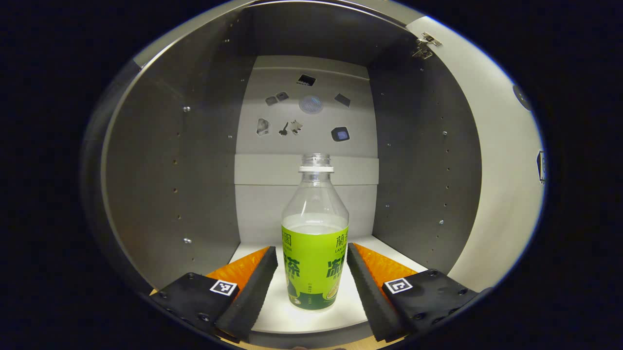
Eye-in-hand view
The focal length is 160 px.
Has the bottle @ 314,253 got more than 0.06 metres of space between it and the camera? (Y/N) Y
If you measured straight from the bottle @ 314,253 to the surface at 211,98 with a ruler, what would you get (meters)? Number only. 0.263
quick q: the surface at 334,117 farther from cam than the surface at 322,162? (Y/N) Y
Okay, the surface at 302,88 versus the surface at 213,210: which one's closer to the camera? surface at 213,210
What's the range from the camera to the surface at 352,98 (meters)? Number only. 0.363
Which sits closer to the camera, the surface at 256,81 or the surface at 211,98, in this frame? surface at 211,98
